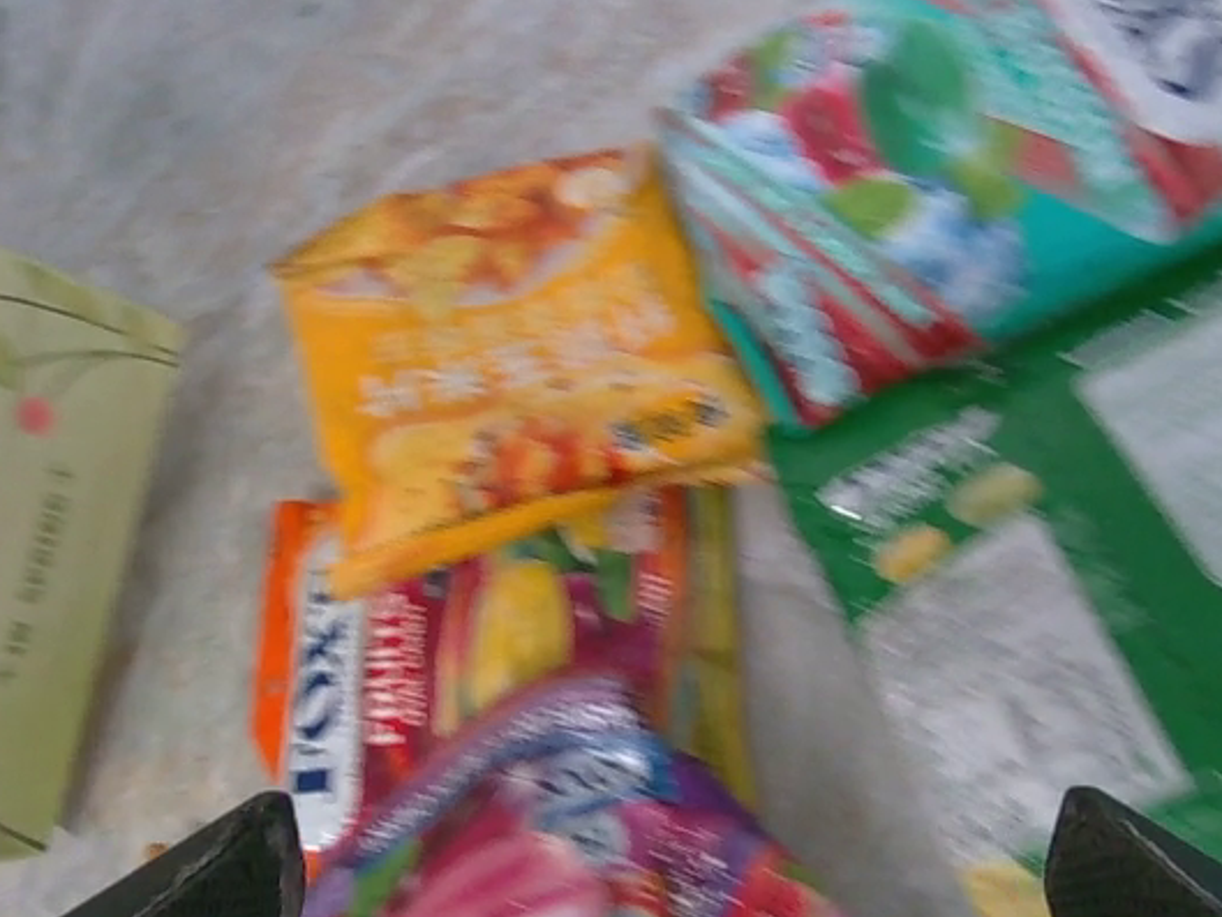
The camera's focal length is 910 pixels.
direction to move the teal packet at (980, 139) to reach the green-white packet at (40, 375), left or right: left
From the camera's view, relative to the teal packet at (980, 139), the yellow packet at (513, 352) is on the left.
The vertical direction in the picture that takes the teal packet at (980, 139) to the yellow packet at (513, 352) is down.
